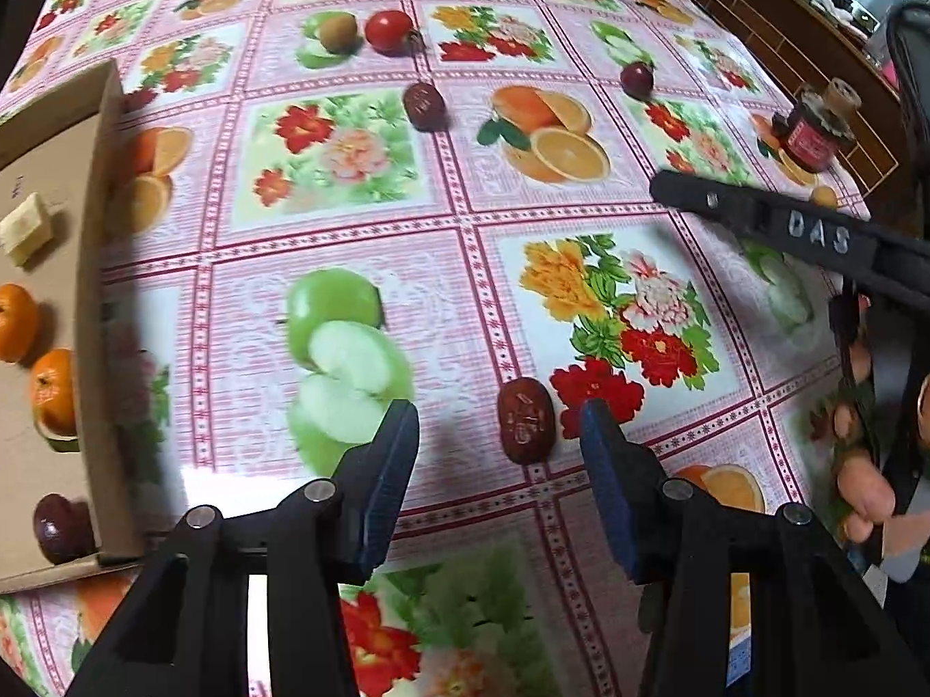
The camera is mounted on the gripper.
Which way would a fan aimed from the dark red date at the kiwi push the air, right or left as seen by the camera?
left

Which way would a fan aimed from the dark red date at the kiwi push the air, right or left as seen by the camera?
left

